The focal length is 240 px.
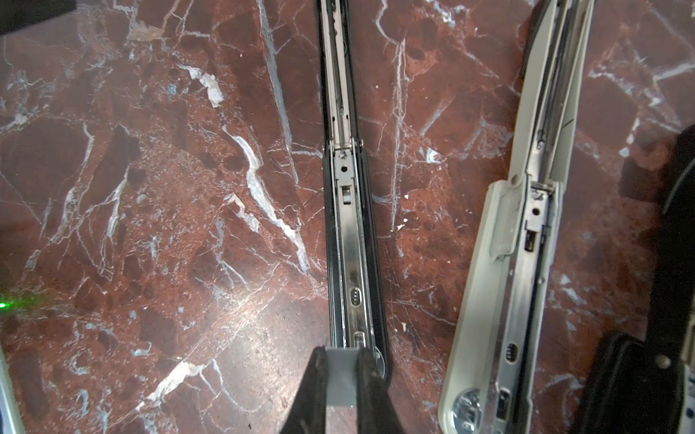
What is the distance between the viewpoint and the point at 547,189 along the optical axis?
137mm

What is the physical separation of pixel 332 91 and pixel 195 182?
0.404 feet

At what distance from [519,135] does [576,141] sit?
0.158 feet

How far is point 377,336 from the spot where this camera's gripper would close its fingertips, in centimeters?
4.9

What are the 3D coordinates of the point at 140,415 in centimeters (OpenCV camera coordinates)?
(-13.5, 12.7, 16.8)

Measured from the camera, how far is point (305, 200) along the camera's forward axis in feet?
0.588

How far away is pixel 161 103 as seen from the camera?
0.208 metres

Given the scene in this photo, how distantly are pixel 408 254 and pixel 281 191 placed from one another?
0.100 metres

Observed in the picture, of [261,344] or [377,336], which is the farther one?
[261,344]

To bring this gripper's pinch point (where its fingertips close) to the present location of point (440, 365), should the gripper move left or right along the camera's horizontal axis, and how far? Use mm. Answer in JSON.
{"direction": "right", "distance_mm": 64}

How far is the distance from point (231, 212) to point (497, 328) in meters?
0.184

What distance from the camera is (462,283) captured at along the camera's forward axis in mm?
158

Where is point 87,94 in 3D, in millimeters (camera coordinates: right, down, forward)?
(-224, -104, 219)

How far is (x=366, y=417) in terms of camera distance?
0.061m

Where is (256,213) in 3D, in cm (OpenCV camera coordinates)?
(-6.1, -0.3, 18.2)

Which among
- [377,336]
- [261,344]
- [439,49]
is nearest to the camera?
[377,336]

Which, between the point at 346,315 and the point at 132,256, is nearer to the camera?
the point at 346,315

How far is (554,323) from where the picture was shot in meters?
0.149

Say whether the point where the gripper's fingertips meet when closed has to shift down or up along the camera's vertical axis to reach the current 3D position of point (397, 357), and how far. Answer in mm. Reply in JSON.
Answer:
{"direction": "down", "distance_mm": 32}

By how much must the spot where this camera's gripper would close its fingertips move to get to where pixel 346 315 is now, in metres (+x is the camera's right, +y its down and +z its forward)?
(0.006, 0.001, 0.043)

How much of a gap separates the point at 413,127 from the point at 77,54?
1.026ft

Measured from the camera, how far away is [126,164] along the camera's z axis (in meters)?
0.202

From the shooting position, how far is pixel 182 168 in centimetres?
19.5

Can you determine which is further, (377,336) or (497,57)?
(497,57)

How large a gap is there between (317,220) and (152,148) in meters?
0.151

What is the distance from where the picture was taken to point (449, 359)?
0.494 ft

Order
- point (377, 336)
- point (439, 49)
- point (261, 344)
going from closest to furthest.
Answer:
point (377, 336) < point (261, 344) < point (439, 49)
